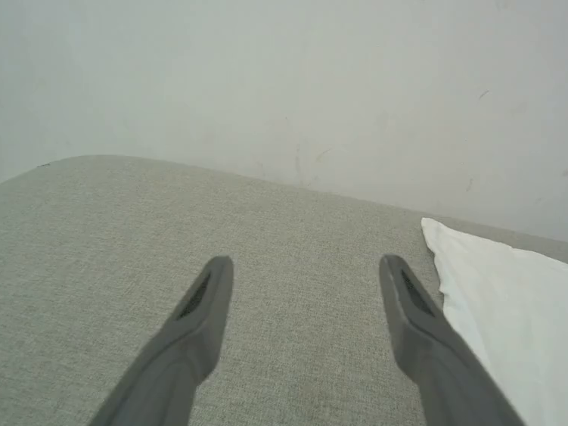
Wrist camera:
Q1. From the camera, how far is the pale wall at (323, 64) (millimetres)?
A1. 517 millimetres

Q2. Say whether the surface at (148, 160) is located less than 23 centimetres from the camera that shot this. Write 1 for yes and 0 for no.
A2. 0

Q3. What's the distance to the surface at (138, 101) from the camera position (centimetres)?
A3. 62.0 centimetres

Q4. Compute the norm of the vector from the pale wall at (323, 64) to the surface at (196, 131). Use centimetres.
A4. 23.6 centimetres

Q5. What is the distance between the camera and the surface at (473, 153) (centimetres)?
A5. 52.9 centimetres

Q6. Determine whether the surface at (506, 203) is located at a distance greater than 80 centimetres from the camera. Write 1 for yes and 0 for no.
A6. 0

